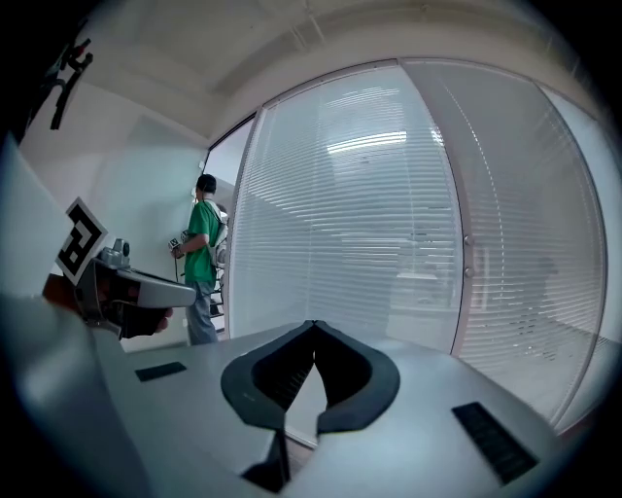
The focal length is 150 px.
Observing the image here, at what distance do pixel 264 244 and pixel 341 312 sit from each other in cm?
43.4

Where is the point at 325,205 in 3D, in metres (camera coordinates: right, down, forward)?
(0.049, -0.154, 0.532)

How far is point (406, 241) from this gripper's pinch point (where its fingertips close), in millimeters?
418

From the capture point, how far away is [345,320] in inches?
17.80

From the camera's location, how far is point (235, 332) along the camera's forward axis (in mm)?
706

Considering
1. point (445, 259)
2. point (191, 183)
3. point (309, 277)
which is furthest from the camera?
point (191, 183)

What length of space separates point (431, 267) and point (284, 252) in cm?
52.0

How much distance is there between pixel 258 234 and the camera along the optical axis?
0.679 meters

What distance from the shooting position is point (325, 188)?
538mm

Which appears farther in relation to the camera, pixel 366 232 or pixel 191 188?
pixel 191 188

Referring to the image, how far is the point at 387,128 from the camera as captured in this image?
0.438 meters

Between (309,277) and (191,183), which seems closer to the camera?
(309,277)

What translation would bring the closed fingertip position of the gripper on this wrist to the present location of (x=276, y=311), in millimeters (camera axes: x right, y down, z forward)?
(-143, 220, 477)

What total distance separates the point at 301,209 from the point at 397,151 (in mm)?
423

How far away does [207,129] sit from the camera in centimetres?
114.6

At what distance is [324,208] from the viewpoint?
532 mm

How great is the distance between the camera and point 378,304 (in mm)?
414

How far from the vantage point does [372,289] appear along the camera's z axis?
428 mm

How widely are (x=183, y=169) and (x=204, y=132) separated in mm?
505

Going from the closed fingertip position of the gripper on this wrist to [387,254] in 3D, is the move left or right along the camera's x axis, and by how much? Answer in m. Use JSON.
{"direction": "right", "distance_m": 0.238}

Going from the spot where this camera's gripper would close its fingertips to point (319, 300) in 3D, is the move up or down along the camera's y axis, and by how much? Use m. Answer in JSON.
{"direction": "down", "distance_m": 0.135}

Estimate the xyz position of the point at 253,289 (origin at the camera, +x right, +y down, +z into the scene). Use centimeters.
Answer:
(-28.1, 20.2, 66.1)

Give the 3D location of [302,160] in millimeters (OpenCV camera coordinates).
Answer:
(-41, -391, 600)

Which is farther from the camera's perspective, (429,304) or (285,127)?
(285,127)

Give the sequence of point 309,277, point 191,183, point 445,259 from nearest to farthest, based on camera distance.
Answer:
point 445,259
point 309,277
point 191,183

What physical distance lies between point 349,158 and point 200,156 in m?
1.568

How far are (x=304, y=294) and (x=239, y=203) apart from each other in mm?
618
